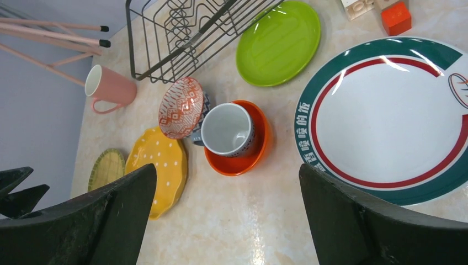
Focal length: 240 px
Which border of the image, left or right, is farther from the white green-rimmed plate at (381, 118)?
left
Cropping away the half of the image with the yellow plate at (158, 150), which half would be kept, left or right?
right
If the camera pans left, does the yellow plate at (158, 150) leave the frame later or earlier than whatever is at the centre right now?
later
